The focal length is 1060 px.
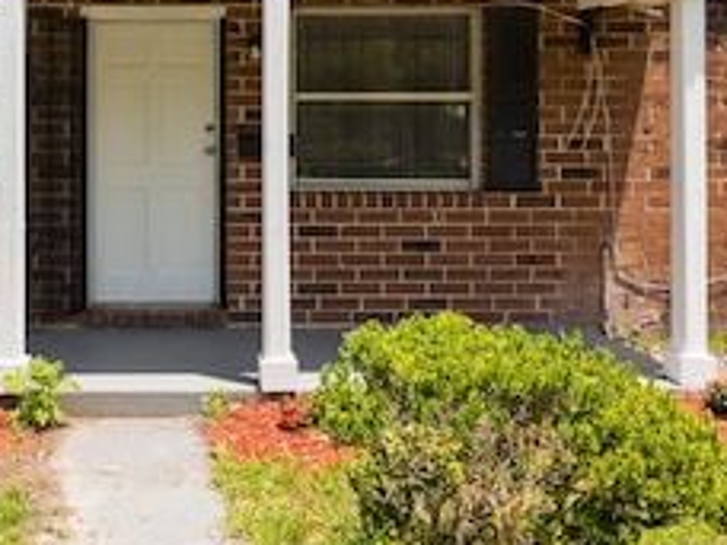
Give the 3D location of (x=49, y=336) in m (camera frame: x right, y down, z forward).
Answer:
(-2.20, 0.45, 7.32)

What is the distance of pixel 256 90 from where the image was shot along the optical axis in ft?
25.6

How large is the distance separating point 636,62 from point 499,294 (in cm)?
203

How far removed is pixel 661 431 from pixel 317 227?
4.54 metres

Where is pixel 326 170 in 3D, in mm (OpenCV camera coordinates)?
(-290, -779, 8092)

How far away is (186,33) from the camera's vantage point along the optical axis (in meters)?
7.71

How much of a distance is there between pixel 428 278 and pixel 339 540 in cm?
378

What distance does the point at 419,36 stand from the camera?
807 centimetres

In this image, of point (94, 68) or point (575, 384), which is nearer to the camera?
point (575, 384)

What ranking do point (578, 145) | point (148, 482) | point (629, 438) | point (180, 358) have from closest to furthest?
1. point (629, 438)
2. point (148, 482)
3. point (180, 358)
4. point (578, 145)

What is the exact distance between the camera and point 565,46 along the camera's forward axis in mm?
8198

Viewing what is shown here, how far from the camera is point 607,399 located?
12.6 feet

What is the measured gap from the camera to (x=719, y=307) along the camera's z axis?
28.5 ft

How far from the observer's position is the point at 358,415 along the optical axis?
403 cm

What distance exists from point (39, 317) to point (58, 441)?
208 centimetres

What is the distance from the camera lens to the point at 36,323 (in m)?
7.61

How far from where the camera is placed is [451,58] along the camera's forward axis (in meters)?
8.17

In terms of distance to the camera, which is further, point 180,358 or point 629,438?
point 180,358

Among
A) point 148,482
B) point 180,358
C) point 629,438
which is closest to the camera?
point 629,438

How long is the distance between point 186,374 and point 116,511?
1.73 metres

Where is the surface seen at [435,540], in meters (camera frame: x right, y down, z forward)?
(0.21, 0.84, 3.63)

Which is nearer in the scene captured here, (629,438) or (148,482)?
(629,438)

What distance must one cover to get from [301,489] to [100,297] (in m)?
3.26
